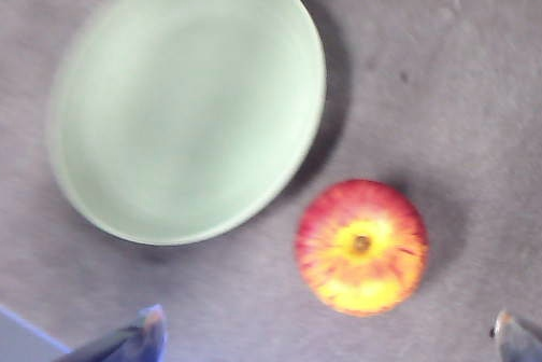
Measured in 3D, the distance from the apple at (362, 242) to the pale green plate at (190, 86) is 19.6 centimetres.
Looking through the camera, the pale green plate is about 34.9 centimetres away.
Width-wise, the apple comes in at 6.3 centimetres.
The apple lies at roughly 23.5 centimetres from the camera.
